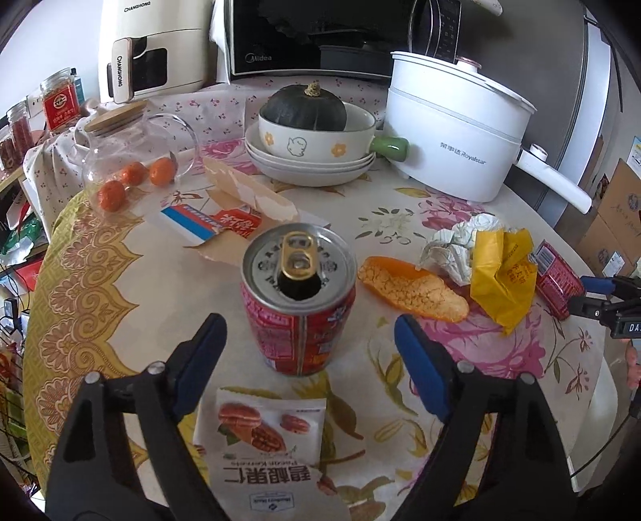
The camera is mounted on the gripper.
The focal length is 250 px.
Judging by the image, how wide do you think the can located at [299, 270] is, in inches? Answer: 1.7 inches
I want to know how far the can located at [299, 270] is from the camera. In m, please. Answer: 0.098 meters
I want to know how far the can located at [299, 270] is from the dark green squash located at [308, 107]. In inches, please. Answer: 8.4 inches
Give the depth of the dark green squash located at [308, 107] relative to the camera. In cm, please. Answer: 23.5 centimeters
